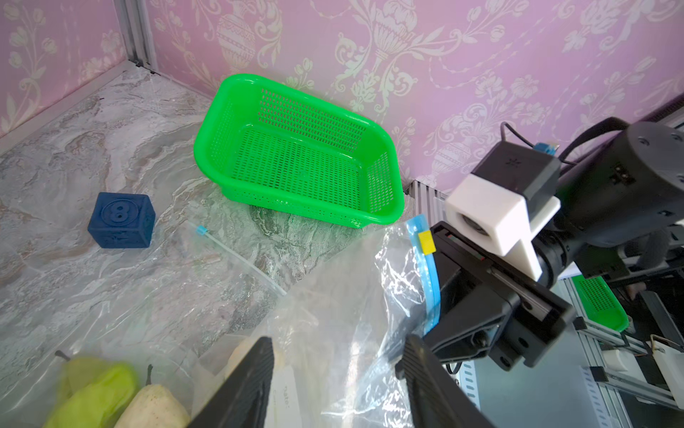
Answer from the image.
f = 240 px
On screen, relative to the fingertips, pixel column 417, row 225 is higher.
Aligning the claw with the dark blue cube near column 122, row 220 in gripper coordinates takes 0.28 m left and 0.06 m down.
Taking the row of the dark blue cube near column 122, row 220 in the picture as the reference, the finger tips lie below it.
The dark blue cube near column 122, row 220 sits 0.36 m from the gripper's fingertips.
